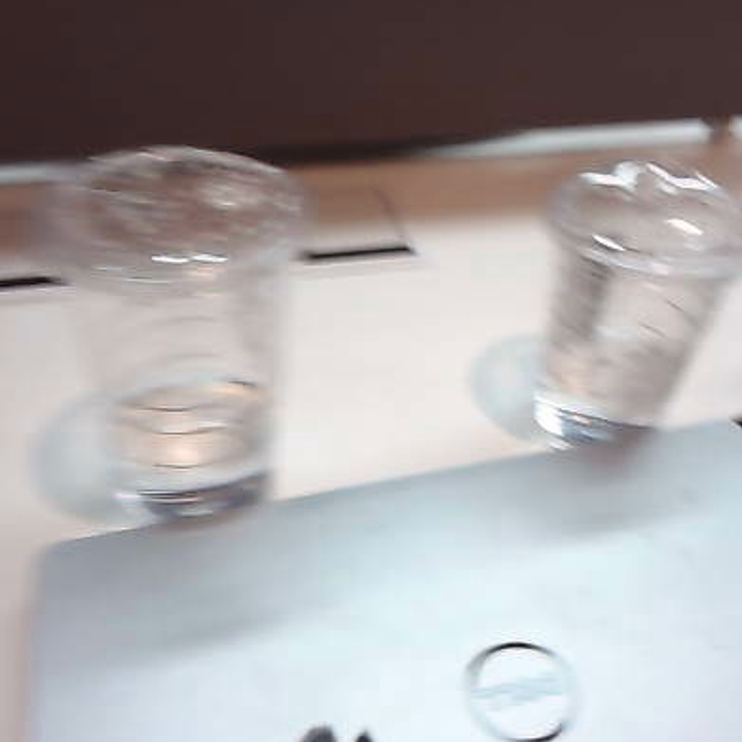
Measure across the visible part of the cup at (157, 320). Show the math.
Physical size: about 14.3 cm
Endpoints: (133, 497), (181, 148)
Size in the image = sqrt((181 - 133)^2 + (497 - 148)^2) = 352 px
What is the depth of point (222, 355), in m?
0.312
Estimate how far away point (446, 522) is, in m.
0.366
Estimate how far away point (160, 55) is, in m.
0.570
